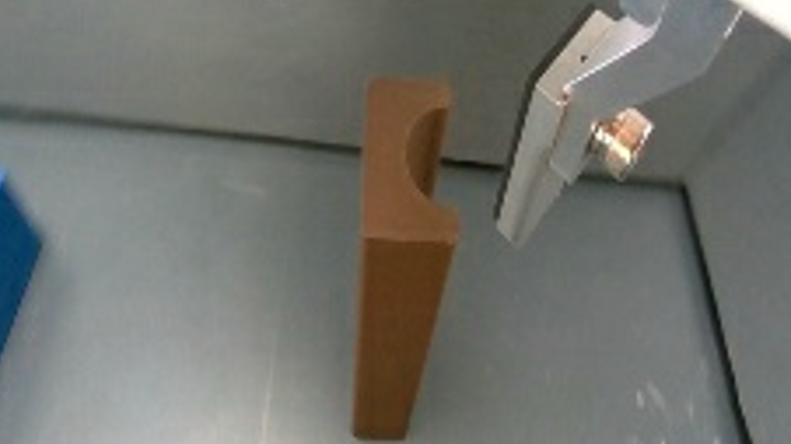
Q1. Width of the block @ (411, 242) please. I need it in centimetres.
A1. Probably around 2.6 cm.

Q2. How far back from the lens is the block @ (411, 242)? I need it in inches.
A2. It's 6.3 in away.

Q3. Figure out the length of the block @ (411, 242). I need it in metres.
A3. Probably 0.152 m.

